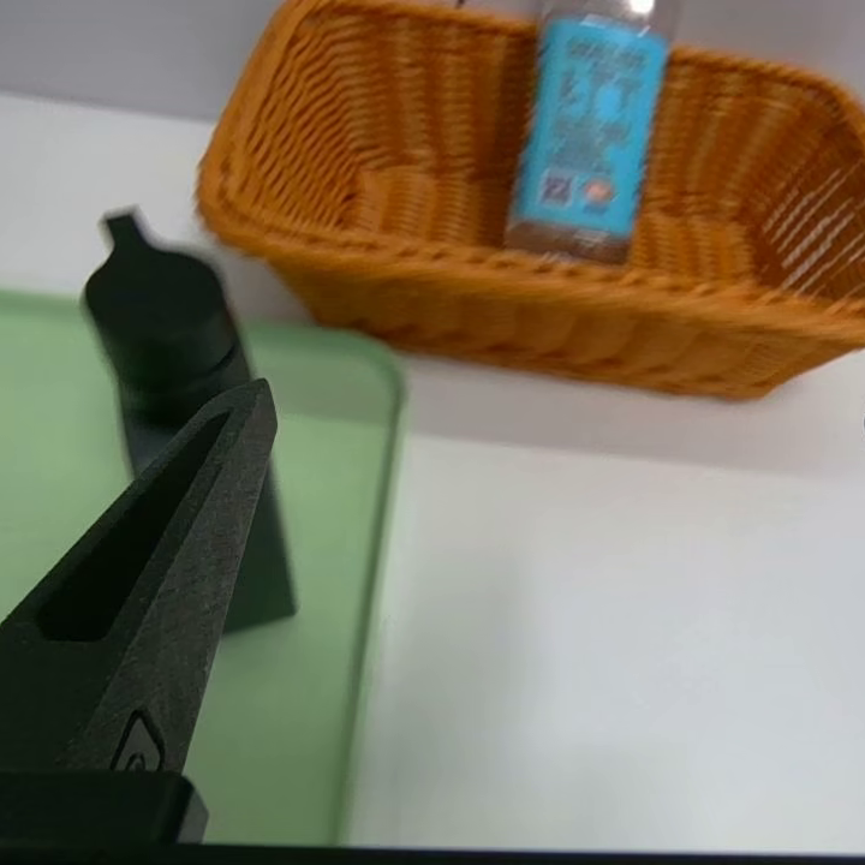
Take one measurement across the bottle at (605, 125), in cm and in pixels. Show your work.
Real size ~ 5.0 cm
Edges: (533, 114), (648, 133)
Apparent size = sqrt((648 - 533)**2 + (133 - 114)**2) = 117 px
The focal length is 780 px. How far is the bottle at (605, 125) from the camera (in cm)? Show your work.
Depth = focal length * real size / apparent size = 780 * 5.0 / 117 = 33.3 cm
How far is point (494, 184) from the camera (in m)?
0.435
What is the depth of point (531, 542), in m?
0.316
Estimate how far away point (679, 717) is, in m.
0.281
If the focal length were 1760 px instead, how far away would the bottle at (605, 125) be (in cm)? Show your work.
Depth = focal length * real size / apparent size = 1760 * 5.0 / 117 = 75.2 cm
